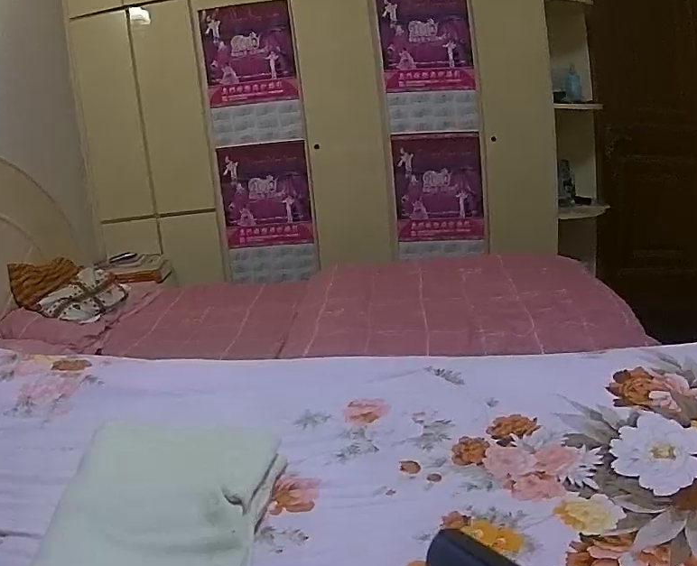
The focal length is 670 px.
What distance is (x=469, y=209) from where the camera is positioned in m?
2.92

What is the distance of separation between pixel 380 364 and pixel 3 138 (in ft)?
6.20

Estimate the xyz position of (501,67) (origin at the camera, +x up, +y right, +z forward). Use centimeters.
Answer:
(93.4, 68.4, 276.0)

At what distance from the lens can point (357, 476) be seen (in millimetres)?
628

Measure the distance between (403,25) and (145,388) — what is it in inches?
90.98

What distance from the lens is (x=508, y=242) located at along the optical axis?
2955 millimetres

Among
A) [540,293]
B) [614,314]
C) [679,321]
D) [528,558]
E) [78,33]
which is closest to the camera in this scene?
[528,558]

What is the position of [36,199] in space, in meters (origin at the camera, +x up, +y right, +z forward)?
(0.338, -1.136, 2.290)

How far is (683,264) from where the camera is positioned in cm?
340.3

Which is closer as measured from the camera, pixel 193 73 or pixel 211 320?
pixel 211 320

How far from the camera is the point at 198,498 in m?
0.56

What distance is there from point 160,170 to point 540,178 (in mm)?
1679

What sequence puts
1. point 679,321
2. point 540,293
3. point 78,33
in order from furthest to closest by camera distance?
point 679,321 > point 78,33 > point 540,293

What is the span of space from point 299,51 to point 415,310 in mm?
1416

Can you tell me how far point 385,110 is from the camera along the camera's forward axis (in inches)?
110.87

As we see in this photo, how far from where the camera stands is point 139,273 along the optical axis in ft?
9.05

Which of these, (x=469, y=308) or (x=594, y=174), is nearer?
(x=469, y=308)

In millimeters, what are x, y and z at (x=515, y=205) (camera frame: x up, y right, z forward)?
(353, 745, 2920)

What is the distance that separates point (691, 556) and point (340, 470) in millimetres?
344

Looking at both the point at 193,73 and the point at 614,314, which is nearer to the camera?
the point at 614,314

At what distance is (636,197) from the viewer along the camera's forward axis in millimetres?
3315

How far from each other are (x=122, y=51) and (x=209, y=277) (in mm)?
1105

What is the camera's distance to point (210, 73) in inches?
109.14
